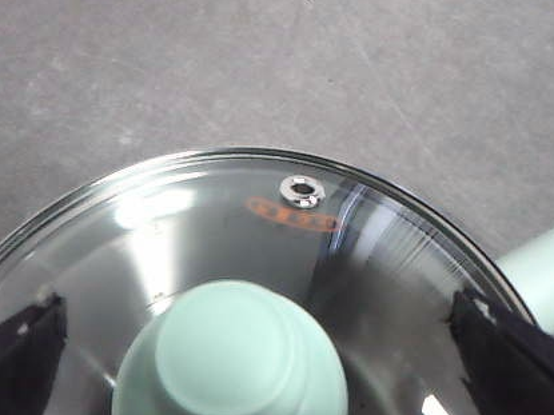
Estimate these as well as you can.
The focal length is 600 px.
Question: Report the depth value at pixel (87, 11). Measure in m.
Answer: around 0.434 m

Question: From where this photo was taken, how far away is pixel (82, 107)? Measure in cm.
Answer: around 38.4 cm

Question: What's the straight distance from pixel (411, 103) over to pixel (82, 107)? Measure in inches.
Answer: around 8.4 in

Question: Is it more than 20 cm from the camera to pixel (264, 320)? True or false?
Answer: false

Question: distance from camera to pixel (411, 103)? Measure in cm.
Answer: around 39.2 cm

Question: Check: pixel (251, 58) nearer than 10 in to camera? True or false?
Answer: false

